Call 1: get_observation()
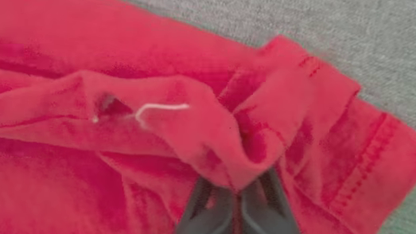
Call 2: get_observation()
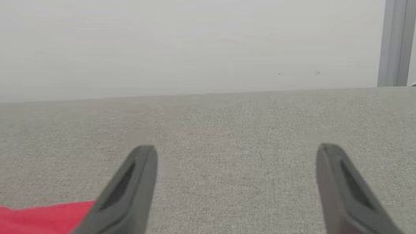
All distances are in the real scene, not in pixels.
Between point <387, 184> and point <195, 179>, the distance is 6 inches.
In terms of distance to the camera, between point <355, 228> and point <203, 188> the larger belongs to point <203, 188>.
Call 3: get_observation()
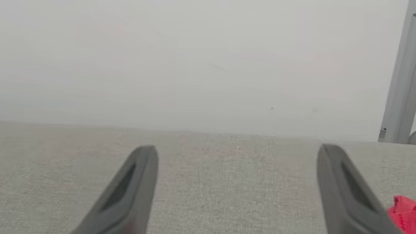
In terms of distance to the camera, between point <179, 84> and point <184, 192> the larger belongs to point <179, 84>.
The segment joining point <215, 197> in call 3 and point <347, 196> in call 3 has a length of 11 inches.
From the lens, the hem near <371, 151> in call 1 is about 4 inches away.
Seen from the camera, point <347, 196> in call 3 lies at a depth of 3 inches.
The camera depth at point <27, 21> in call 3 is 23 inches.
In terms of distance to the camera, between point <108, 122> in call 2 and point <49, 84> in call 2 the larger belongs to point <49, 84> in call 2.
